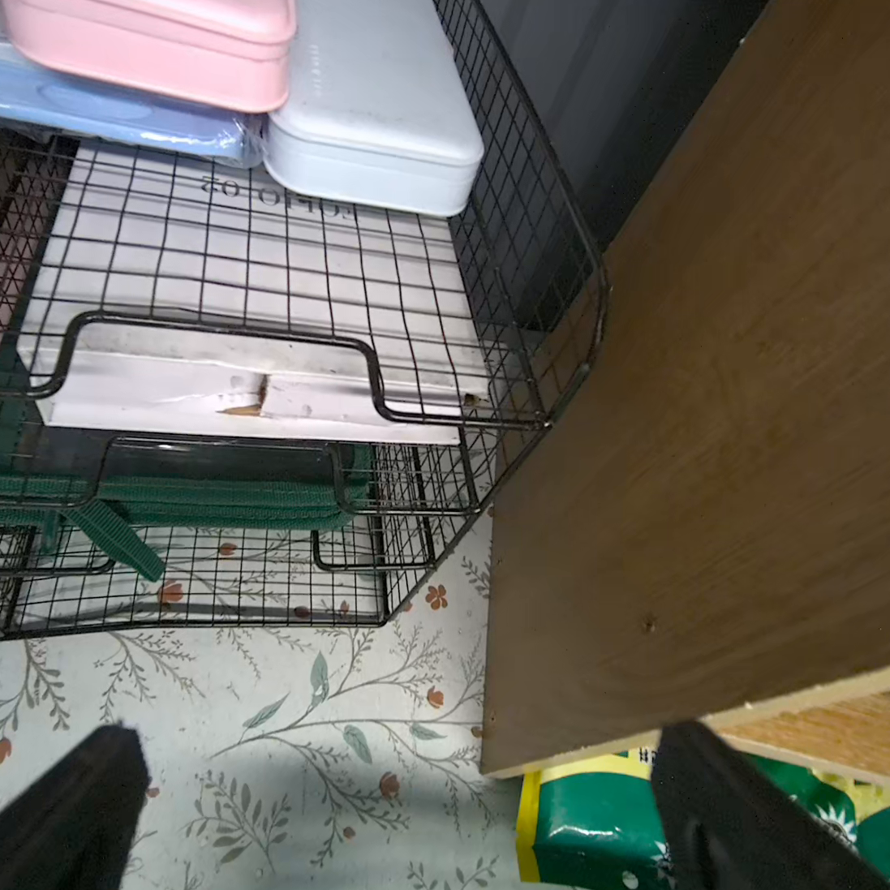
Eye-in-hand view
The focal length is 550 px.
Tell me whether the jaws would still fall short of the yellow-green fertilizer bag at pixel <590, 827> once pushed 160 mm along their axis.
No
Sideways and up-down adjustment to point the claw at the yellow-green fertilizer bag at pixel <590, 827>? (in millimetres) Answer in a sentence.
In the plane perpendicular to the gripper's axis, the tool must move to align with the yellow-green fertilizer bag at pixel <590, 827> by 106 mm to the right and 217 mm down.
